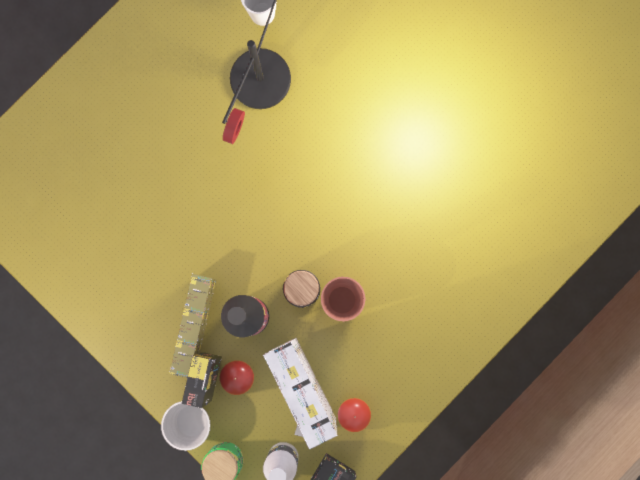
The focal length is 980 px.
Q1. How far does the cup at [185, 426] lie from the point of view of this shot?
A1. 1.91 meters.

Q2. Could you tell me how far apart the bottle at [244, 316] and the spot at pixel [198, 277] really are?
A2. 0.25 meters.

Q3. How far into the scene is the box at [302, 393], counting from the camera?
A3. 1.62 meters.

